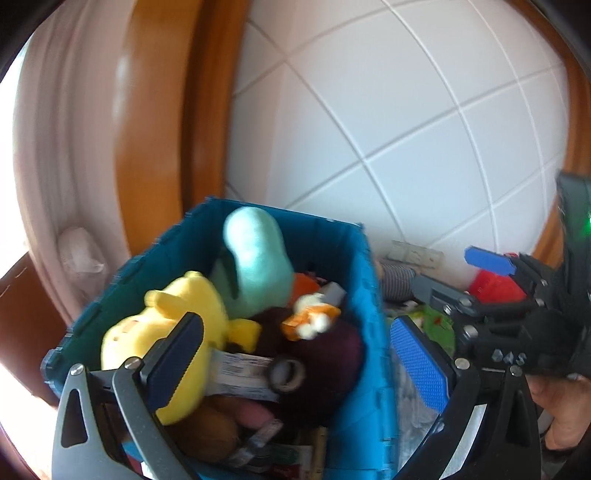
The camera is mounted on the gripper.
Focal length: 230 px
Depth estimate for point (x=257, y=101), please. Around 580mm.
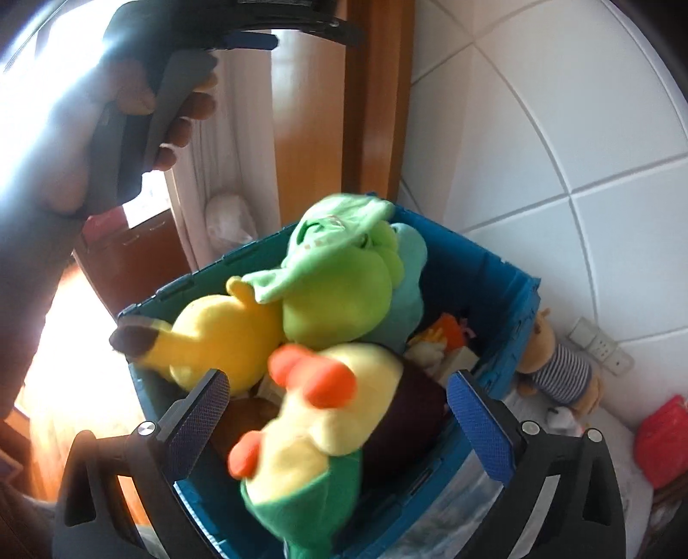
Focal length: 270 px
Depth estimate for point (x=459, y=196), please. Around 592mm.
